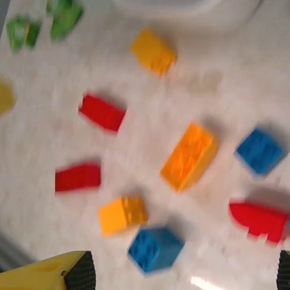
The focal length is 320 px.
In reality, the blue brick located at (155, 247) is 4.7 cm wide.
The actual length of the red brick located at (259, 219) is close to 4.4 cm.
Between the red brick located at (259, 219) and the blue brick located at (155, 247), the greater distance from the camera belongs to the blue brick.
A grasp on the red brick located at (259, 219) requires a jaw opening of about 2.5 cm.
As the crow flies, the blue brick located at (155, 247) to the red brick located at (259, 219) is 10.0 cm.
